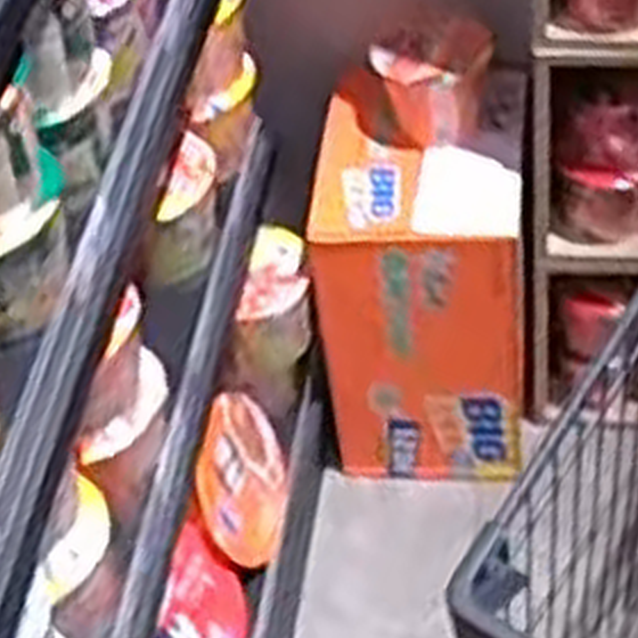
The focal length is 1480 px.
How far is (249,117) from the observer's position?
5.187 feet

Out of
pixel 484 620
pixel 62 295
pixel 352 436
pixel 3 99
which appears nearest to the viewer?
pixel 484 620

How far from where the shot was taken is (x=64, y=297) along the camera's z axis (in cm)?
109.4

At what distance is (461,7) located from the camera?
1.604 m

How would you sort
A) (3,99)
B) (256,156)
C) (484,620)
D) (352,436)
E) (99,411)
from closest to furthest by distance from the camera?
(484,620) → (3,99) → (99,411) → (256,156) → (352,436)

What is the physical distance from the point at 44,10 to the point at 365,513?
37.53 inches

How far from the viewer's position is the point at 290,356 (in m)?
1.655

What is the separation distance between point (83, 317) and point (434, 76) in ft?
1.859

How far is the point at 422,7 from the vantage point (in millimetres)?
1598

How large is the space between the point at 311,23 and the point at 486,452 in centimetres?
54.1

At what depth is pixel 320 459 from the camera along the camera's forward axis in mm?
1729

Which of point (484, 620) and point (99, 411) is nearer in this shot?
point (484, 620)

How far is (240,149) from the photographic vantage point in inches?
62.13

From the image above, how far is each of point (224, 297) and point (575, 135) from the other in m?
0.411

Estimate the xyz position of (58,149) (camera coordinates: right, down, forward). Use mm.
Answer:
(-197, -128, 1128)

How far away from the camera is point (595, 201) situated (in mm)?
1611

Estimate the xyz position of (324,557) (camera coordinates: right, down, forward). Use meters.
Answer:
(0.008, 0.295, 1.841)

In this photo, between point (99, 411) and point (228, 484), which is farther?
point (228, 484)

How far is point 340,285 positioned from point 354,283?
1.7cm

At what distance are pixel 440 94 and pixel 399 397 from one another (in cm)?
36.2

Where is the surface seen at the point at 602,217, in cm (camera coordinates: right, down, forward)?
(31.6, -11.3, 162.5)

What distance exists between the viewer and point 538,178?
1592 millimetres

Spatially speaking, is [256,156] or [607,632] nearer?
[607,632]
